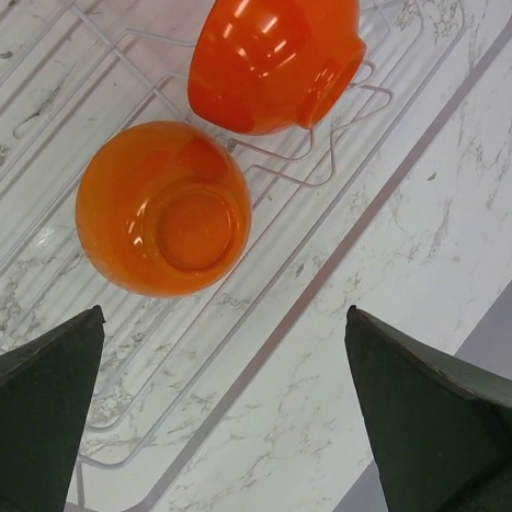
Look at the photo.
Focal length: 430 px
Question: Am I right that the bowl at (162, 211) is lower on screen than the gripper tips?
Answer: no

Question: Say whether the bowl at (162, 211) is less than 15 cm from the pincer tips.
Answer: yes

